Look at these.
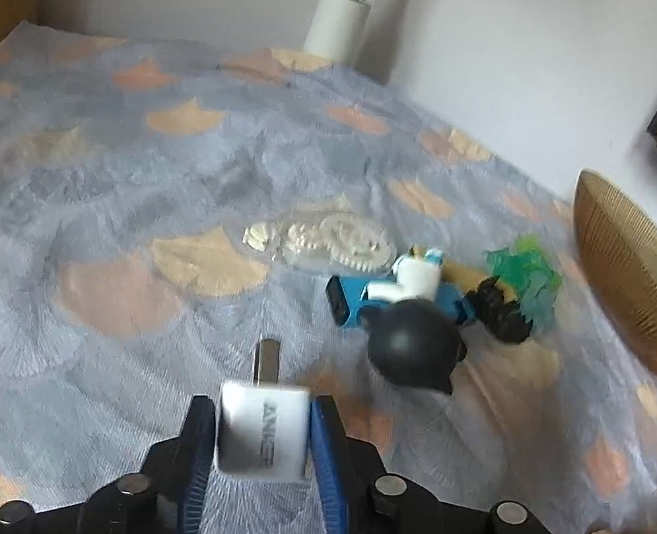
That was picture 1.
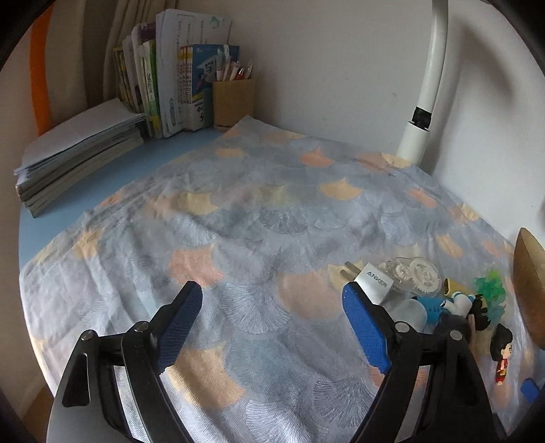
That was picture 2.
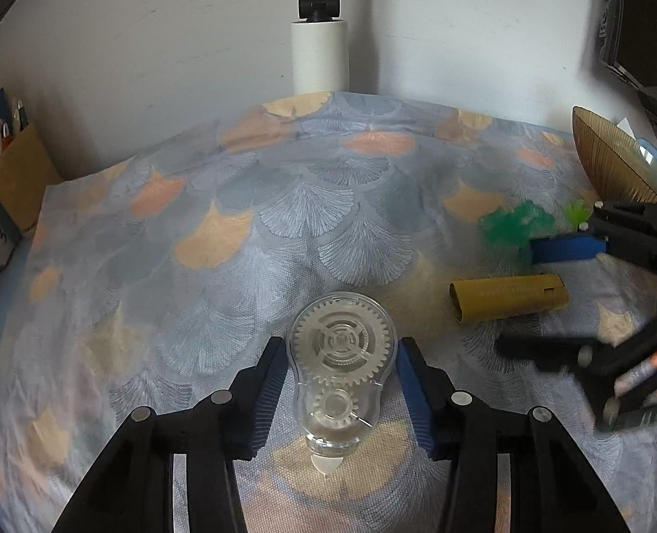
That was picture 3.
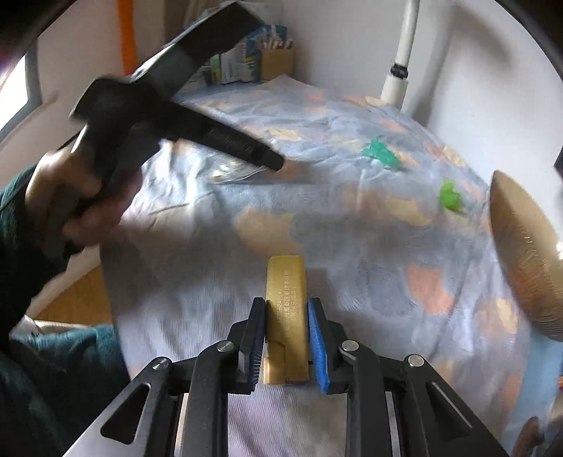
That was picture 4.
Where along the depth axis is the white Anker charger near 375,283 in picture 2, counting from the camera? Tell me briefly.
0.14m.
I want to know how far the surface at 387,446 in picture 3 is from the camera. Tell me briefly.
0.10m, roughly.
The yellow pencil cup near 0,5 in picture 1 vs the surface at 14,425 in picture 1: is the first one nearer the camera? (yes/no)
no
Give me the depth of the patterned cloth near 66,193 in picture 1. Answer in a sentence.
It's roughly 0.18m from the lens.
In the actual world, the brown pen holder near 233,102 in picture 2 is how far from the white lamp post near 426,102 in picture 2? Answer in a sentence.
I'd say 0.38m.
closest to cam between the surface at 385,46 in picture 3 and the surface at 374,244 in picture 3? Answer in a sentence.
That would be the surface at 374,244 in picture 3.
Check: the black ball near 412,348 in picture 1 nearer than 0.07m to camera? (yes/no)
no
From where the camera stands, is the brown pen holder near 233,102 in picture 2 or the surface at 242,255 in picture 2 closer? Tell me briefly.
Going with the surface at 242,255 in picture 2.
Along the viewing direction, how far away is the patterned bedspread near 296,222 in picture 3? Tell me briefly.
Around 0.16m.
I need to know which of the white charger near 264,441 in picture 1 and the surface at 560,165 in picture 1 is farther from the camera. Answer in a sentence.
The surface at 560,165 in picture 1 is the farther one.
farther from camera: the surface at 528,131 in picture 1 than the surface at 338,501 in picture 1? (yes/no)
yes
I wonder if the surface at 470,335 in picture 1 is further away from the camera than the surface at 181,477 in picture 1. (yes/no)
yes
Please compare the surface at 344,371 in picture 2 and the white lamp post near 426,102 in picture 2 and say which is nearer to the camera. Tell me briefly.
The surface at 344,371 in picture 2.
